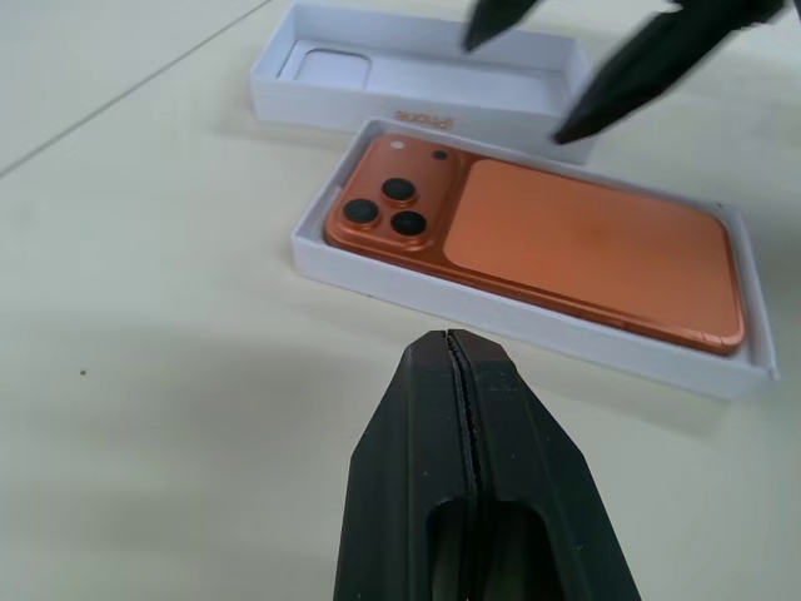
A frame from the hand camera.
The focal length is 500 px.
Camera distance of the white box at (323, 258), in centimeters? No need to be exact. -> Estimated at 19 cm.
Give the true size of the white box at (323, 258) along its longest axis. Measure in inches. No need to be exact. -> It's 7 in long.
